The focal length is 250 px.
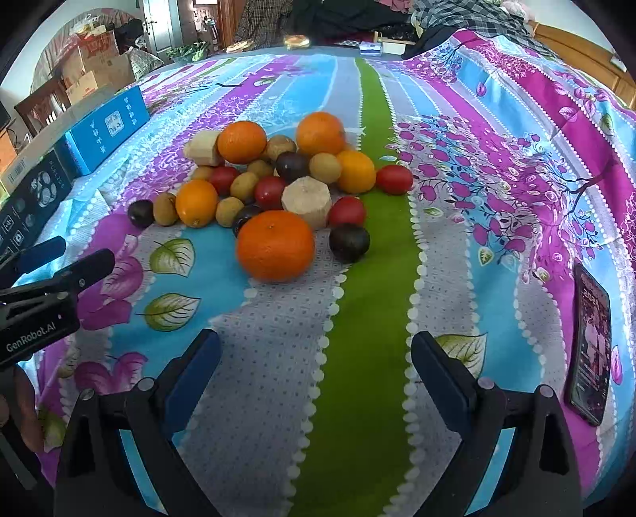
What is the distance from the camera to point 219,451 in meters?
0.086

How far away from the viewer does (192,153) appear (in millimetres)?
179

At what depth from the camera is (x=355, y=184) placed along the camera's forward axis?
186 millimetres

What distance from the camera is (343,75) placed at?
42.3 cm

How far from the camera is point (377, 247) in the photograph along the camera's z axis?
164 mm

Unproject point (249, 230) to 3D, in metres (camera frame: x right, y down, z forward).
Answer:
(-0.039, -0.019, 0.135)

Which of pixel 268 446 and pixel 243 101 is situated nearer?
pixel 268 446

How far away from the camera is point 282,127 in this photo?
26.7 cm

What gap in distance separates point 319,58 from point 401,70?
25.5cm

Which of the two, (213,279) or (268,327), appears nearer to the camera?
(268,327)

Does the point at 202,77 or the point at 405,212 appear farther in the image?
the point at 202,77

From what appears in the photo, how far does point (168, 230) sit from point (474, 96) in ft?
2.237

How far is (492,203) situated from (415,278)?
0.465ft

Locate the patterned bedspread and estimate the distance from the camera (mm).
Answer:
(370, 318), 130 mm

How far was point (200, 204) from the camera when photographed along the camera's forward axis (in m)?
0.165

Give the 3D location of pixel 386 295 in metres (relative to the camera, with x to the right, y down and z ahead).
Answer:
(0.040, 0.018, 0.136)

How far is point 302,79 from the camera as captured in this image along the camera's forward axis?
1.298ft

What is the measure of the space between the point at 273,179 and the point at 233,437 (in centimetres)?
17.1
